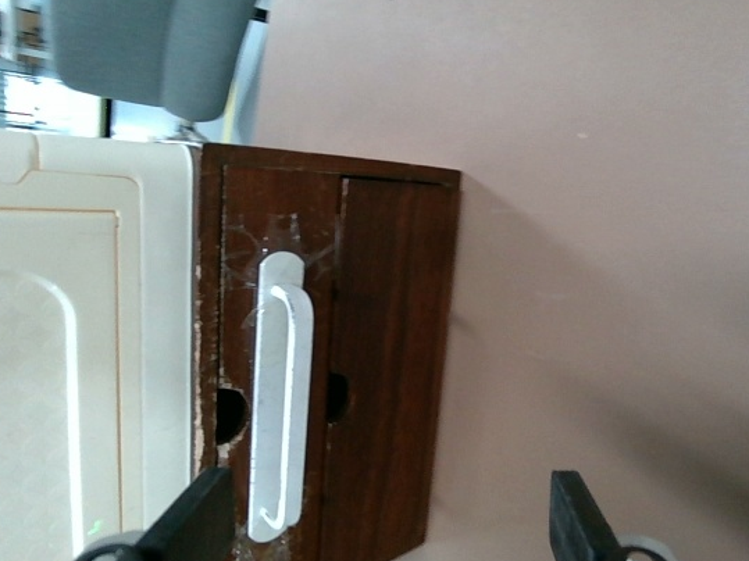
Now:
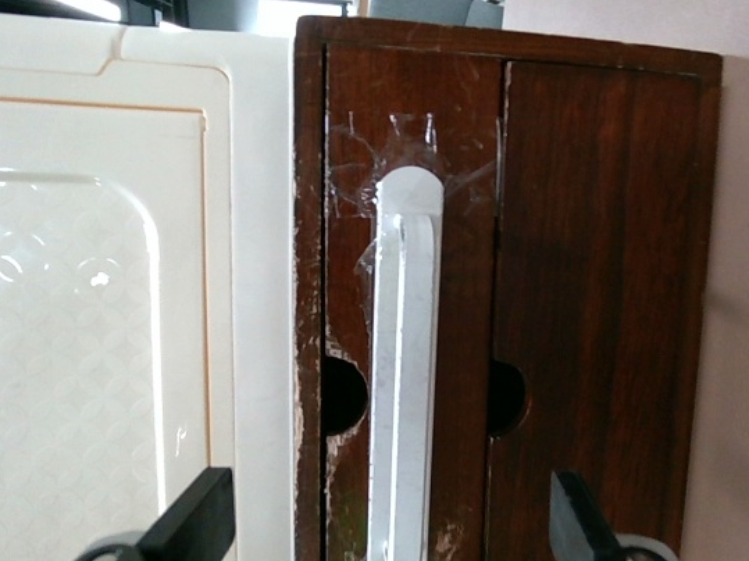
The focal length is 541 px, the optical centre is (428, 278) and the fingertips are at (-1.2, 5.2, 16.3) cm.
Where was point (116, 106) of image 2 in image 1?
[35, 209]
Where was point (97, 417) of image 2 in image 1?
[14, 472]
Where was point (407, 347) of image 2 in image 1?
[295, 378]
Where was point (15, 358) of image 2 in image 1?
out of view
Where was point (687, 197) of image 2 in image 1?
[441, 259]
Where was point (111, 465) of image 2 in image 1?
[27, 510]
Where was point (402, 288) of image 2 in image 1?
[292, 340]
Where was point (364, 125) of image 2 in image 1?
[250, 223]
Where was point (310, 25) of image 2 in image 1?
[212, 151]
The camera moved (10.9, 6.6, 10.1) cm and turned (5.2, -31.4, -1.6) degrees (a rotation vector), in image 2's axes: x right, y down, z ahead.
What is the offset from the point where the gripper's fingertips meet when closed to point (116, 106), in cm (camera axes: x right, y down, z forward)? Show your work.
Same point in image 1: (35, 209)
Lens distortion: small
Without the rotation = (35, 209) rotated by (-5.2, 31.4, 1.6) degrees = (387, 263)
Disparity in x = 387 − 116 = 271 px
Pixels from centre = 387 − 428 = -41 px
Depth = (focal length × move right − pixels from centre × move ahead) ÷ disparity = (541 × 10.9 − (-41) × 10.1) ÷ 271 = (5896.9 − (-414.1)) ÷ 271 = 6311 ÷ 271 = 23.3 cm
Right of the camera ≈ -13.6 cm
Down from the camera ≈ -7.5 cm
From the fingertips = (right, down, depth) − fingertips = (-13.6, -7.5, 23.3) − (-1.2, 5.2, 16.3) = (-12.4, -12.7, 7.0) cm
Between the fingers? no
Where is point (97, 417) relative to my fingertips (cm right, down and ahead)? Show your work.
Same point in image 1: (14, 472)
Lens distortion: small
Without the rotation = (14, 472) rotated by (-5.2, 31.4, 1.6) degrees = (361, 477)
Disparity in x = 361 − 97 = 264 px
Pixels from centre = 361 − 428 = -67 px
Depth = (focal length × move right − pixels from centre × move ahead) ÷ disparity = (541 × 10.9 − (-67) × 10.1) ÷ 264 = (5896.9 − (-676.7)) ÷ 264 = 6573.6 ÷ 264 = 24.9 cm
Right of the camera ≈ -15.4 cm
Down from the camera ≈ 6.4 cm
From the fingertips = (right, down, depth) − fingertips = (-15.4, 6.4, 24.9) − (-1.2, 5.2, 16.3) = (-14.2, 1.2, 8.6) cm
Between the fingers? no
